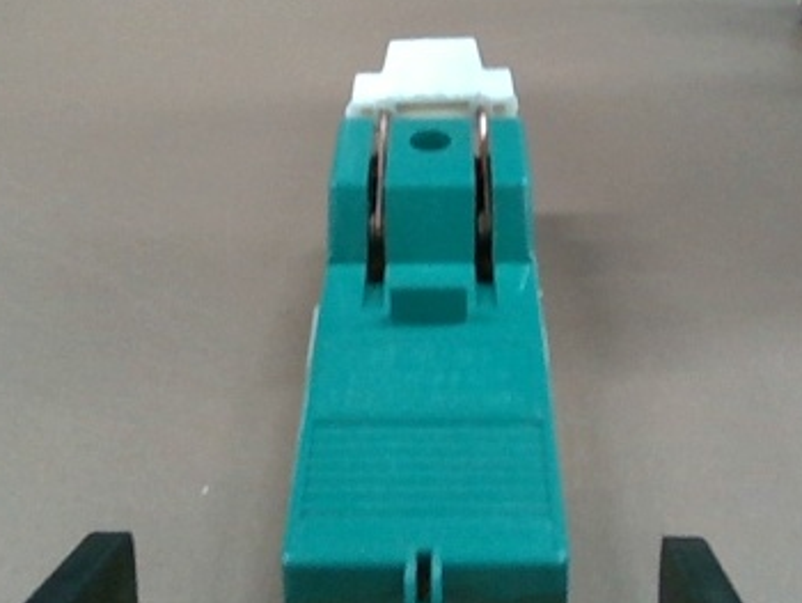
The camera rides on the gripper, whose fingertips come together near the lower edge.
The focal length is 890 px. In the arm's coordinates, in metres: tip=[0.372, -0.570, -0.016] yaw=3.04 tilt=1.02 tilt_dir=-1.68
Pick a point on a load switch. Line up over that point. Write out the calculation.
Load switch: pixel (427, 390)
Where the gripper would land: (398, 586)
Offset right in the picture: about 0.005 m
Offset up in the picture: about 0.016 m
Picture right, in the arm's axes = (cos(yaw), sin(yaw)) = (cos(3.04), sin(3.04)) = (-0.995, 0.101)
Picture up, in the arm's axes = (-sin(yaw), cos(yaw)) = (-0.101, -0.995)
Move = offset right * picture right + offset up * picture up = 0.005 * (-0.995, 0.101) + 0.016 * (-0.101, -0.995) = (-0.007, -0.015) m
Goal = tip + move = (0.372, -0.570) + (-0.007, -0.015) = (0.365, -0.585) m
Length of the move = sqrt((-0.007)^2 + (-0.015)^2) = 0.017 m
Lined up to begin with (within 0.02 m)? 0.017 < 0.02, so yes
